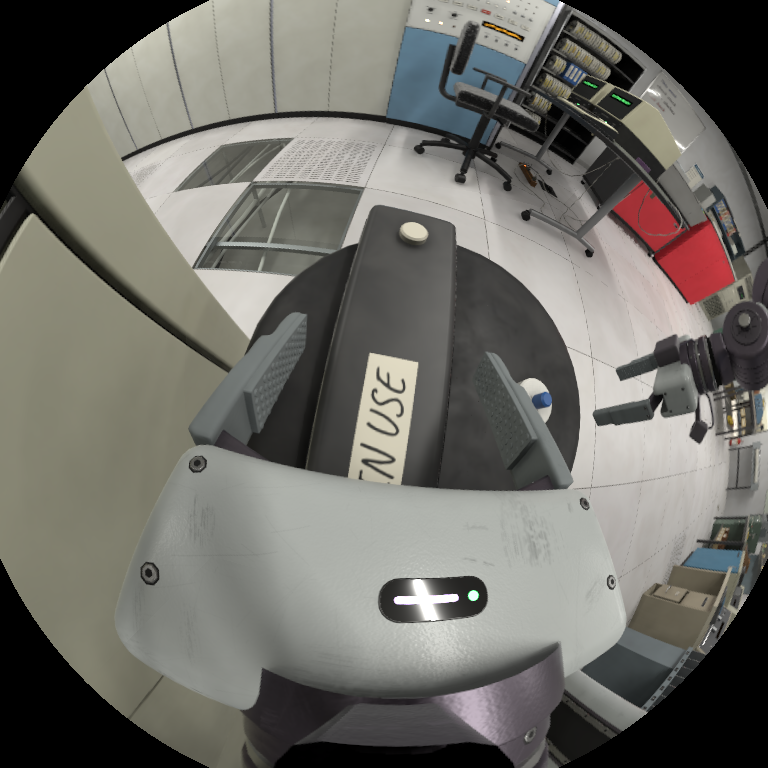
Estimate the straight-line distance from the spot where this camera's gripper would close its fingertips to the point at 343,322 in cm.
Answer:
3.8

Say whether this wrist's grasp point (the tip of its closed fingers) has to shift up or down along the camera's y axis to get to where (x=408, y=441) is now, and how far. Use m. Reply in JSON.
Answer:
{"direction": "down", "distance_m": 0.053}

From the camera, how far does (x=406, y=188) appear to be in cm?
99.6

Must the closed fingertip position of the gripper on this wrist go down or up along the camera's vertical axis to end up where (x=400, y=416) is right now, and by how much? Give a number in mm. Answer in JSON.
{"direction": "down", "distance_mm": 39}

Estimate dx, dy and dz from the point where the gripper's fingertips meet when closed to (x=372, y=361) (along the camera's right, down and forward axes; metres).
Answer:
(-0.014, 0.007, 0.004)

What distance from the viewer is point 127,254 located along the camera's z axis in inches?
3.95

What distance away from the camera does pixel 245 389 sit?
0.08 metres

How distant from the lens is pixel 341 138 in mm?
1080

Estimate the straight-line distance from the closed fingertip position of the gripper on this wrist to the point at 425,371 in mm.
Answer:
24

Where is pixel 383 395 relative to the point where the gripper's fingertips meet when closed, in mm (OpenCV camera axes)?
(-7, 27, 1)

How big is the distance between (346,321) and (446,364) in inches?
2.68

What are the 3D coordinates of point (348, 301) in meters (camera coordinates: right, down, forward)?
(-0.023, -0.053, 0.157)

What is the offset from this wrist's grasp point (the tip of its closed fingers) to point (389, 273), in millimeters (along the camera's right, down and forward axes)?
(-3, -56, 21)

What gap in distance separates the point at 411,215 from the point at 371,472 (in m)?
0.20

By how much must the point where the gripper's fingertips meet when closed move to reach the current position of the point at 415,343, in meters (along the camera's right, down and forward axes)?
(0.013, -0.005, 0.011)

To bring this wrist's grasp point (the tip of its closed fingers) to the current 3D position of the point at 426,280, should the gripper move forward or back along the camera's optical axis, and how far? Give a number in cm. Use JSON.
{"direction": "forward", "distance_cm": 2.4}

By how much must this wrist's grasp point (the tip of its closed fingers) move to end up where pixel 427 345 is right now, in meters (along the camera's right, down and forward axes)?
(0.020, -0.004, 0.012)

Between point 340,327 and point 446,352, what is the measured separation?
69 mm

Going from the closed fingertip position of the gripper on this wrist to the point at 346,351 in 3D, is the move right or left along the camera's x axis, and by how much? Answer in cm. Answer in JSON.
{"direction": "left", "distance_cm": 2.9}

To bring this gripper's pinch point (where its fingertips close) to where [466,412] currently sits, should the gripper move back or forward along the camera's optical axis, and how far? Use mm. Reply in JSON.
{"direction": "forward", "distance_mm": 38}
